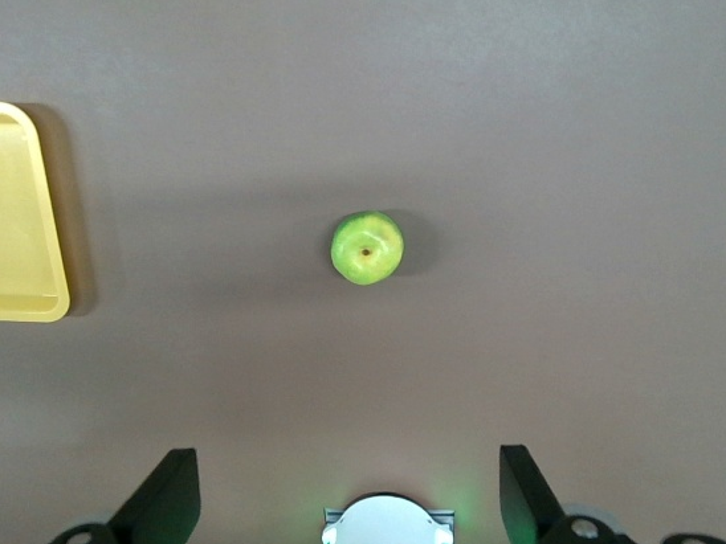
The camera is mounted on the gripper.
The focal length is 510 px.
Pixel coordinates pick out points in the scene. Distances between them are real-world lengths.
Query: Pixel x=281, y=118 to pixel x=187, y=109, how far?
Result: 10.8 cm
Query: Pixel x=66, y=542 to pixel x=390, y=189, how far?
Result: 51.6 cm
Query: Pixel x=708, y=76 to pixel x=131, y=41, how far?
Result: 61.7 cm
